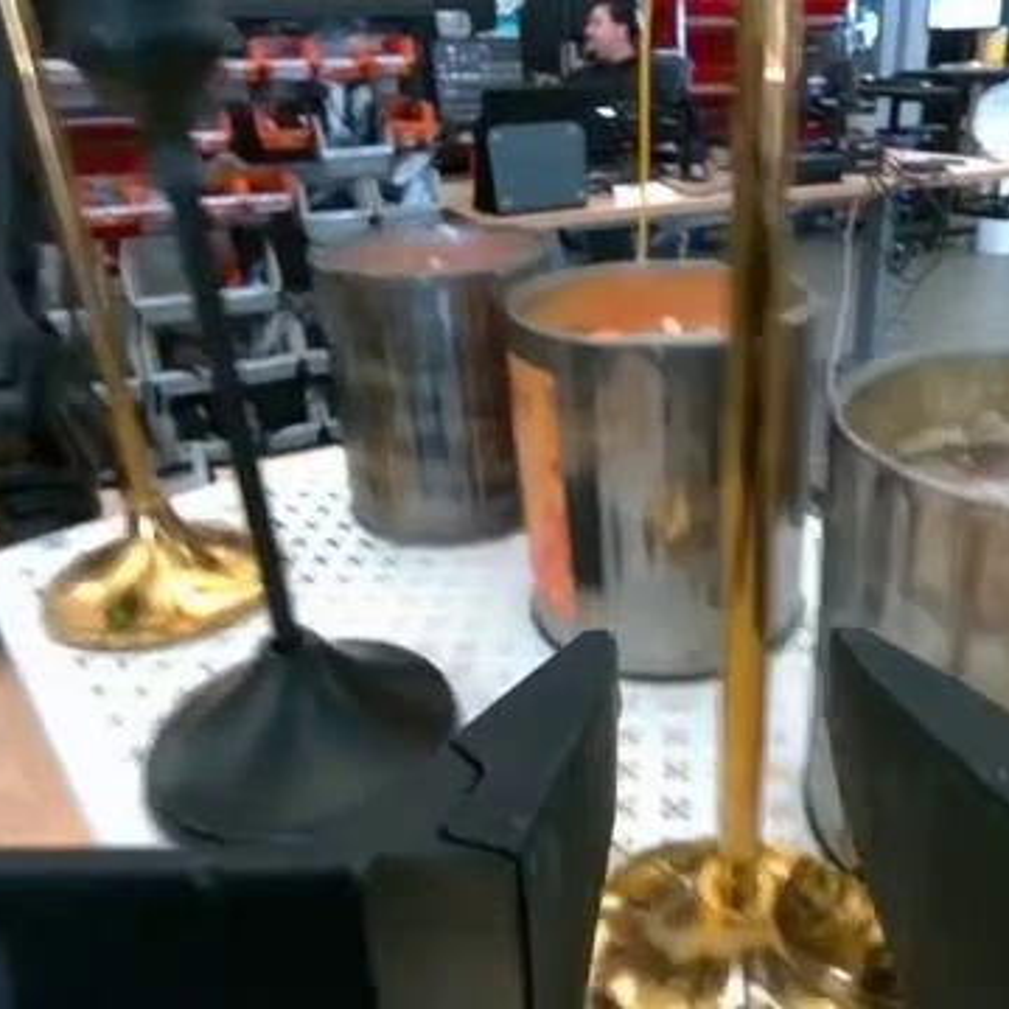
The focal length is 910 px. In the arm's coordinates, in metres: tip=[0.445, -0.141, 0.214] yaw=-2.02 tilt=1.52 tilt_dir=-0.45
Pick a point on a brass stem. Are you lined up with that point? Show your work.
Brass stem: at (57, 169)
Where the gripper would land if lowered straight down: below the image
Error right in the image ≈ -0.148 m
Error up in the image ≈ 0.139 m
Image right, in the arm's axes = (cos(yaw), sin(yaw)) = (cos(-2.02), sin(-2.02)) = (-0.434, -0.901)
Image up, in the arm's axes = (-sin(yaw), cos(yaw)) = (0.901, -0.434)
Move = error right × image right + error up × image up = -0.148 × (-0.434, -0.901) + 0.139 × (0.901, -0.434) = (0.189, 0.073) m
Goal = tip + move = (0.445, -0.141) + (0.189, 0.073) = (0.634, -0.068) m
Length of the move = √(0.189² + 0.073²) = 0.203 m
Lined up (within 0.02 m)? 0.203 ≥ 0.02, so no
